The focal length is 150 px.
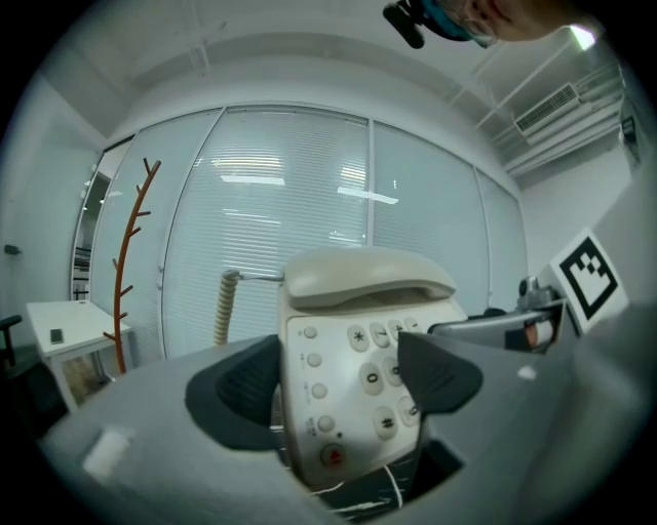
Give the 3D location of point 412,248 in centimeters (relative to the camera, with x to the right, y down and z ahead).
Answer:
(47.2, -7.5, 84.6)

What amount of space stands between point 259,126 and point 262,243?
0.821 metres

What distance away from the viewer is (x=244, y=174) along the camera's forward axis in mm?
733

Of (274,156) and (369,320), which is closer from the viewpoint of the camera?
(369,320)

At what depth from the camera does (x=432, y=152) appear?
0.968 metres

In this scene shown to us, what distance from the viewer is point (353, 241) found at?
79.6cm

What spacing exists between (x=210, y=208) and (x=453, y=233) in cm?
151.1

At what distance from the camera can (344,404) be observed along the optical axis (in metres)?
0.067

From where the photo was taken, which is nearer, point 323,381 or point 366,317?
point 323,381

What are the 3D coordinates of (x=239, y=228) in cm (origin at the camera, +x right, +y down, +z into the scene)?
(-46.1, -16.8, 70.4)

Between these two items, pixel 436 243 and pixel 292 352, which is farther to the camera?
pixel 436 243

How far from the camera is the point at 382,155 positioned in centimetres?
88.2

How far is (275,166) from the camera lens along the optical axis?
76.7 centimetres

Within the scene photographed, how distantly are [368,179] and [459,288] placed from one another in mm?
942

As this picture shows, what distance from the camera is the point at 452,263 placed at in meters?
0.885

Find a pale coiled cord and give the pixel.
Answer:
[224,309]

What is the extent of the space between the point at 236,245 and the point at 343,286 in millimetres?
767

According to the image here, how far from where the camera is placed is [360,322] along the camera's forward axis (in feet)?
0.329
